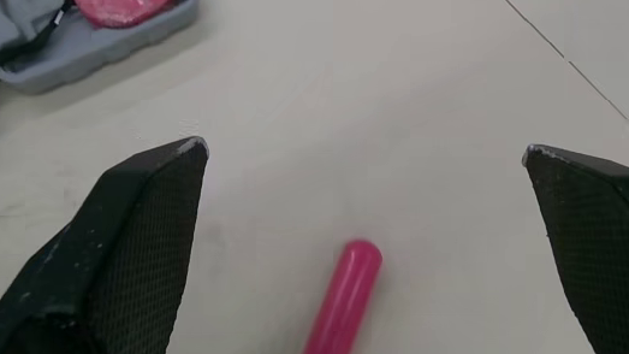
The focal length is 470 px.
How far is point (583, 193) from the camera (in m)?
0.080
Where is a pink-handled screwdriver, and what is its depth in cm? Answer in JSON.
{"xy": [339, 317], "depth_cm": 21.1}
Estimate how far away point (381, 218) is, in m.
0.251
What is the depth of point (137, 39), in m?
0.268
